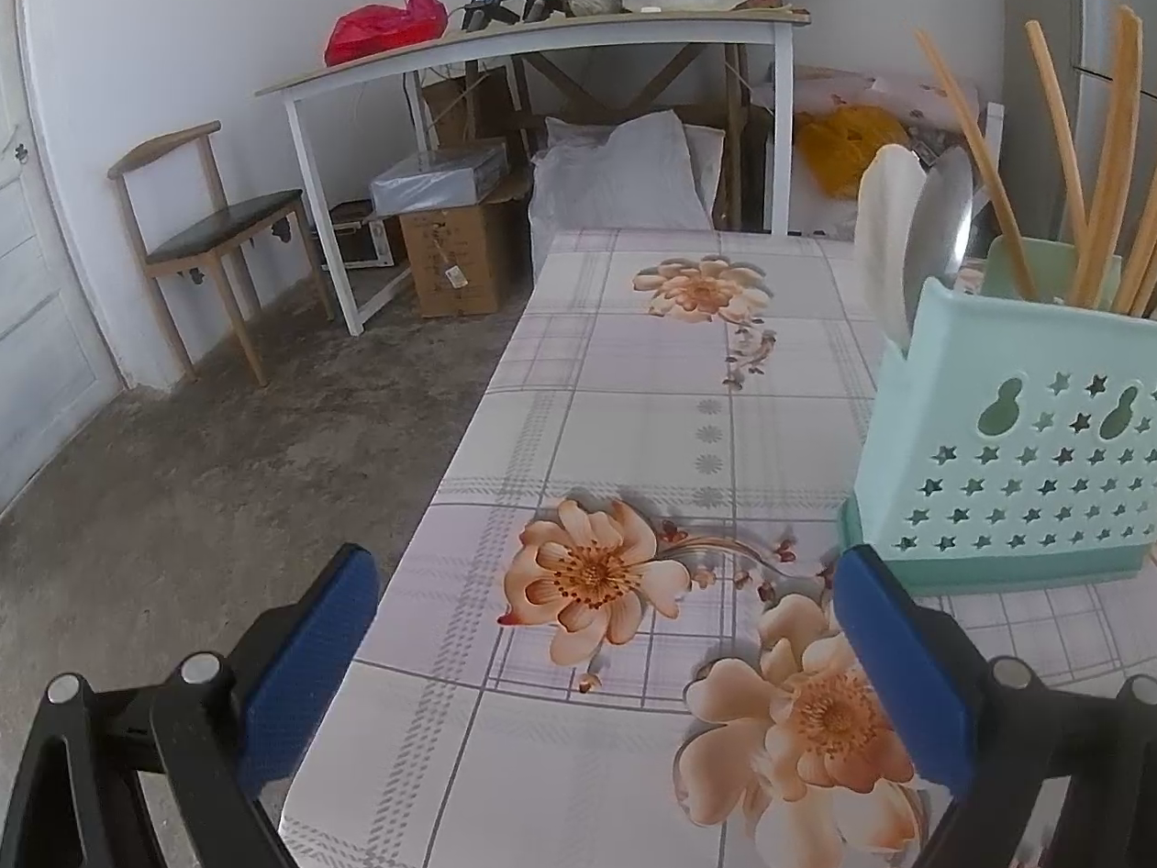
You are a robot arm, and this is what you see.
the cardboard box near (468, 254) width, estimated: 0.3 m.
